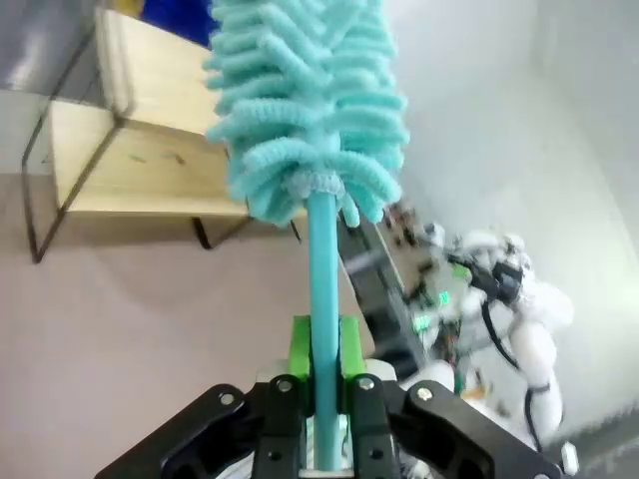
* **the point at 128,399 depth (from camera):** 50 cm
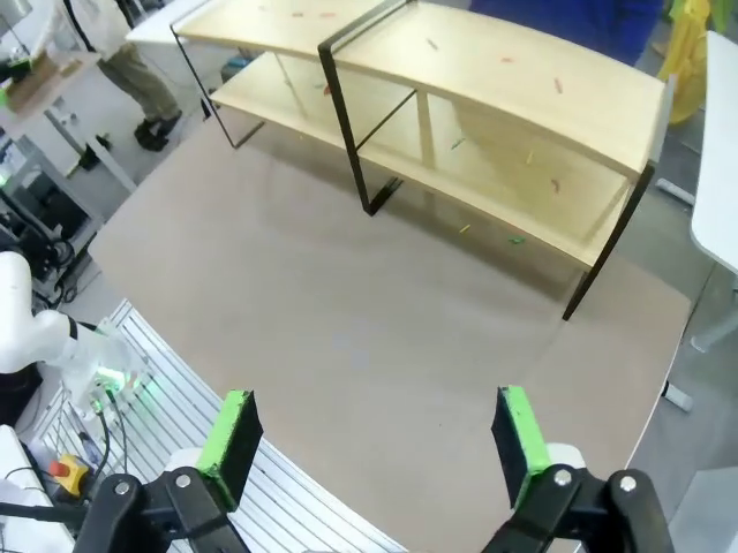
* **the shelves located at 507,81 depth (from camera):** 41 cm
